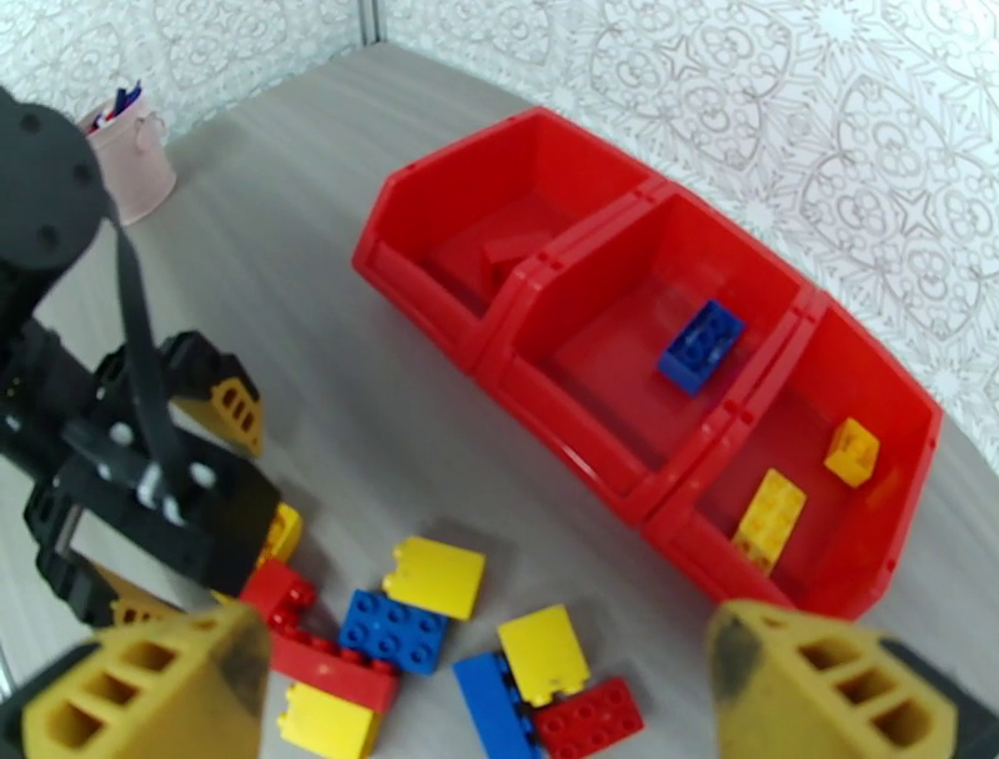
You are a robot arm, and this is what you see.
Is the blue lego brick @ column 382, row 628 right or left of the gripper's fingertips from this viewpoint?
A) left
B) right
A)
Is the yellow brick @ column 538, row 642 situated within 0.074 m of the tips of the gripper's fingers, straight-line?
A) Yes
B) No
B)
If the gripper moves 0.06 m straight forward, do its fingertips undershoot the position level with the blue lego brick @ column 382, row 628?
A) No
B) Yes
B)
